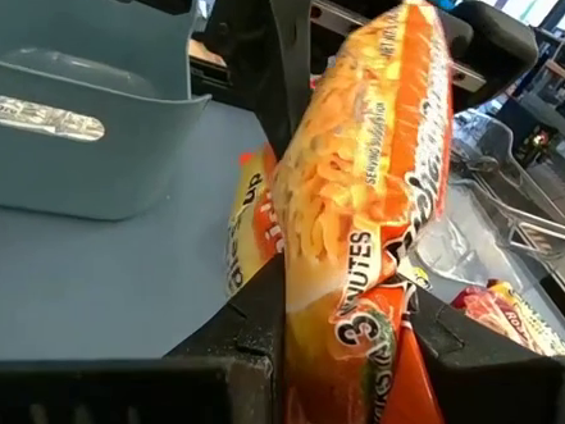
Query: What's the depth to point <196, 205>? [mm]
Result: 367 mm
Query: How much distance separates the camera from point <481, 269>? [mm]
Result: 456 mm
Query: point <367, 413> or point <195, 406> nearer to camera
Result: point <195, 406>
